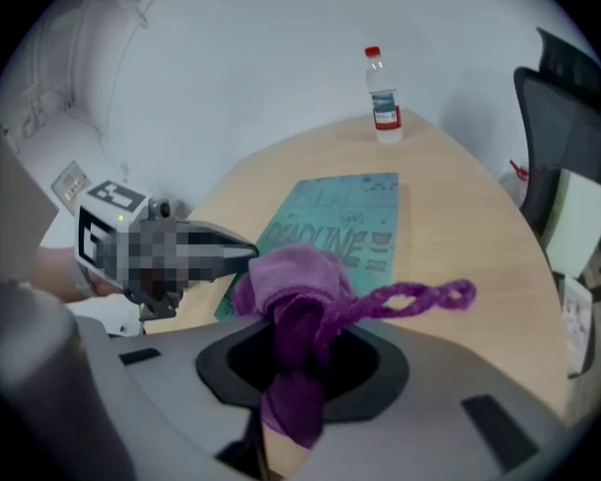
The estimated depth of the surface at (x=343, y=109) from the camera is 570mm.
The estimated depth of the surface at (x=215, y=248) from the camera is 156mm.
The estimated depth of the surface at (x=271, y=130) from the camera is 743mm.
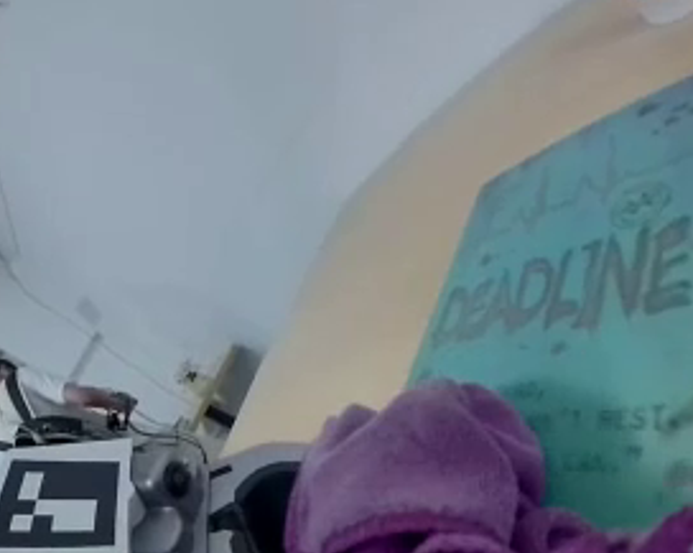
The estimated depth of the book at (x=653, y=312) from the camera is 102mm.
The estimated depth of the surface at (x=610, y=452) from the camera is 86mm.
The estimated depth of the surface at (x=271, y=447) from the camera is 215mm.
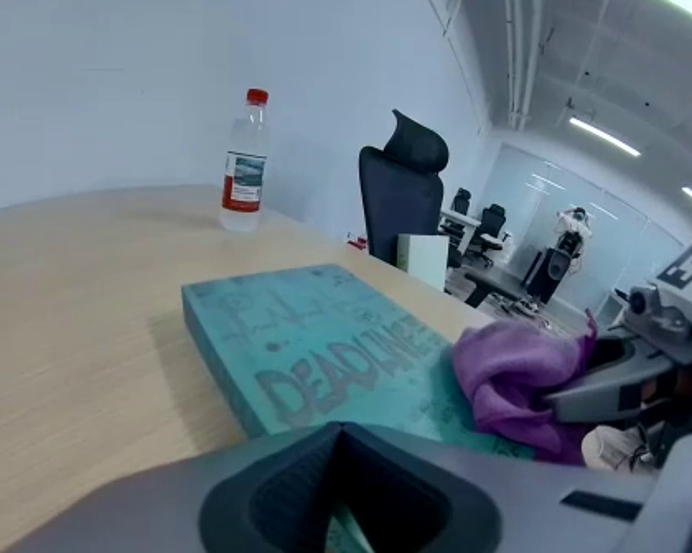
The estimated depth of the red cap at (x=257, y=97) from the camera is 327mm.
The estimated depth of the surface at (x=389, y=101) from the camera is 1338mm.
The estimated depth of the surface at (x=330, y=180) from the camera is 1248mm.
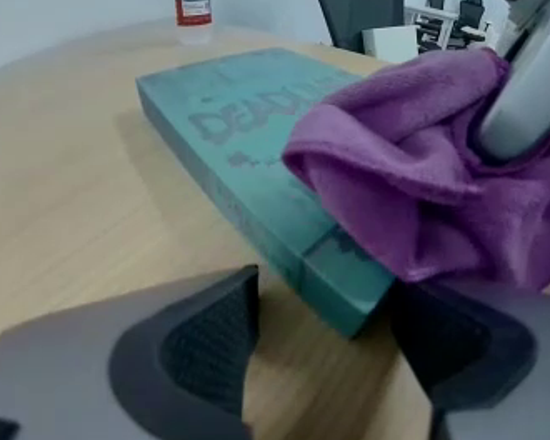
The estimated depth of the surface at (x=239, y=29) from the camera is 476mm.
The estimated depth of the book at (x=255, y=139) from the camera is 140mm.
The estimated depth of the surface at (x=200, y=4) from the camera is 323mm.
